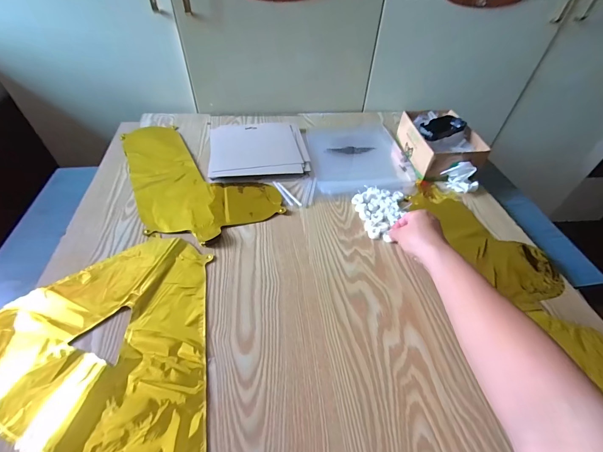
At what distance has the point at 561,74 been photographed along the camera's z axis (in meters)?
1.67

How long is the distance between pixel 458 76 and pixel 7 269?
120.2 centimetres

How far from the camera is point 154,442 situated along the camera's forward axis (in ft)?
0.99

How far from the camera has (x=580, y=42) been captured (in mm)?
1518

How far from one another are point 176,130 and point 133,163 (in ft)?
0.50

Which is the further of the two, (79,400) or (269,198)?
(269,198)

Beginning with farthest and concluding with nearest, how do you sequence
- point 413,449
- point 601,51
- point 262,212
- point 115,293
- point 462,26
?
point 601,51, point 462,26, point 262,212, point 115,293, point 413,449

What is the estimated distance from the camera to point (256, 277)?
451 millimetres

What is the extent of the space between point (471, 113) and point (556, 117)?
135.1 cm

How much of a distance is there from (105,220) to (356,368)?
48.5 cm

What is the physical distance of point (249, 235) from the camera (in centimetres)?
50.8

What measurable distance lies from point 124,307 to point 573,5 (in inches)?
45.71

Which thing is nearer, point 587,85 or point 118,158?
point 118,158

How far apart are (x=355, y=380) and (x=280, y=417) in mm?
97

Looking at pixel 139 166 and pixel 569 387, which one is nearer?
pixel 569 387

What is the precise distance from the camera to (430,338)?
0.39 m

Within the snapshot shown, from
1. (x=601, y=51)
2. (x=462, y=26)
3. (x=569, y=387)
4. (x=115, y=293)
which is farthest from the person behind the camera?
(x=601, y=51)

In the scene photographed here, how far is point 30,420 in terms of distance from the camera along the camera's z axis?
314 mm

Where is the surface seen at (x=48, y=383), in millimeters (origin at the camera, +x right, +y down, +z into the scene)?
(-295, 183, 341)

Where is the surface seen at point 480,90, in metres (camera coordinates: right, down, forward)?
(0.571, -0.430, 0.933)

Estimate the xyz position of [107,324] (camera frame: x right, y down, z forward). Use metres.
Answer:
(-0.259, 0.131, 0.390)

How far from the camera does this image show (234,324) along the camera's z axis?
0.40 metres

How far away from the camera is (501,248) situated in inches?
19.84
